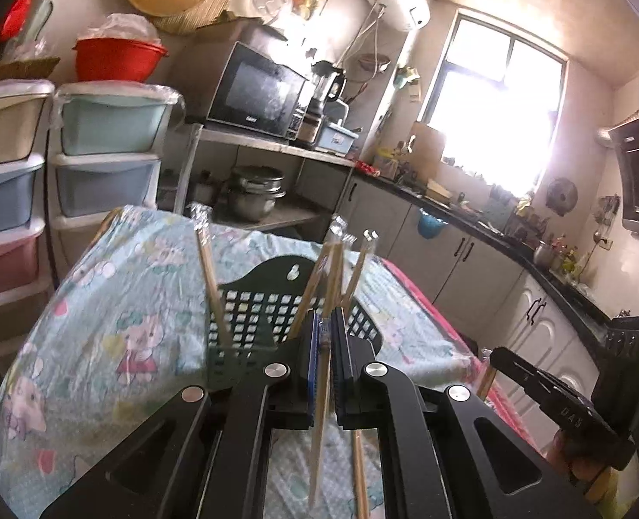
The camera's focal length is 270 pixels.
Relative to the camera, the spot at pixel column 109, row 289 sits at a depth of 30.2 cm.
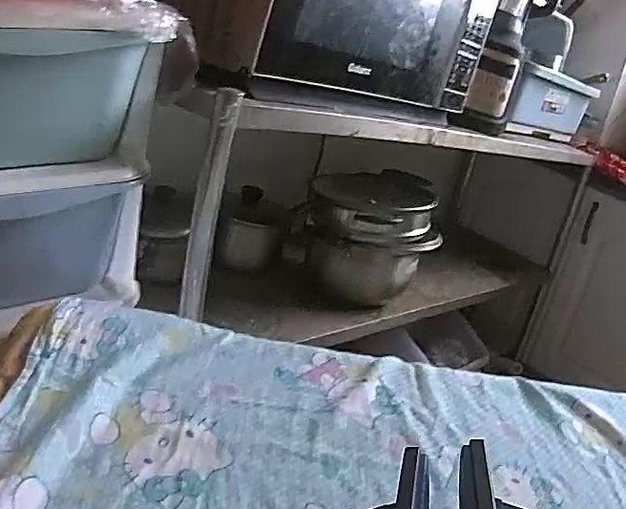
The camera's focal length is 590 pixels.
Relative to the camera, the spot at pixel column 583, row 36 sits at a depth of 164.3 cm.
